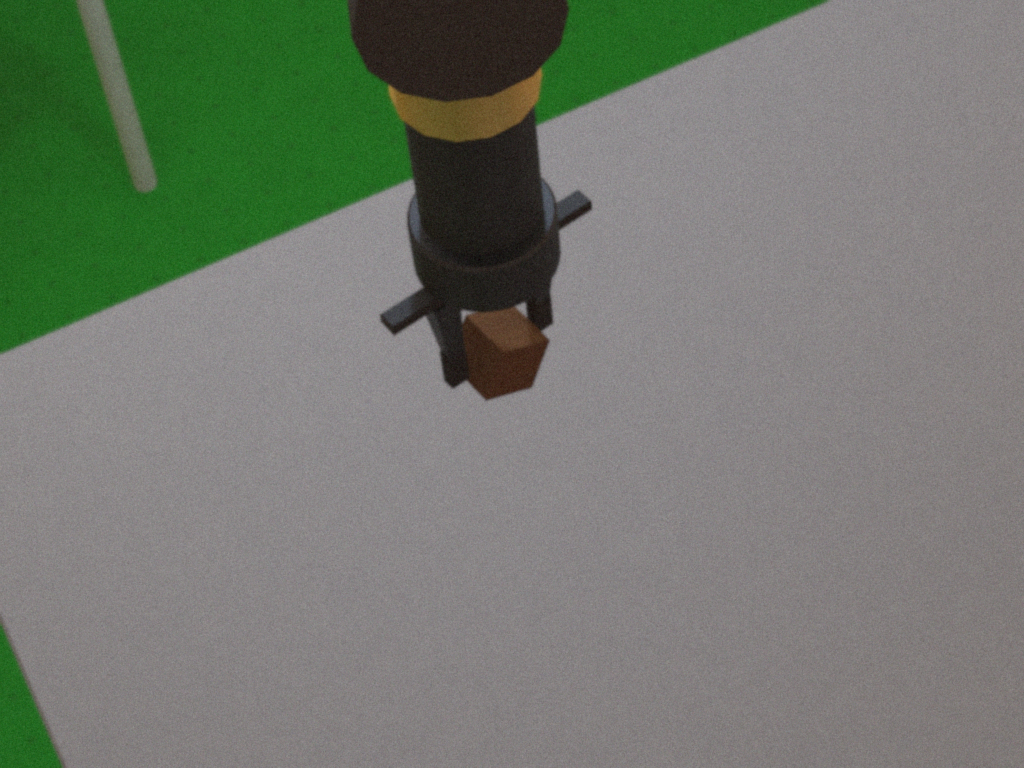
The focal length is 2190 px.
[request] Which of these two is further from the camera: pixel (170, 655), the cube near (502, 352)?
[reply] Pixel (170, 655).
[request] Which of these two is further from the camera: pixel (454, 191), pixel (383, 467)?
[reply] Pixel (383, 467).
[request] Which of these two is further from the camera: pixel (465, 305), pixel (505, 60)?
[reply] Pixel (465, 305).
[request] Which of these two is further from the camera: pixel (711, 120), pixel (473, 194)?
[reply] Pixel (711, 120).
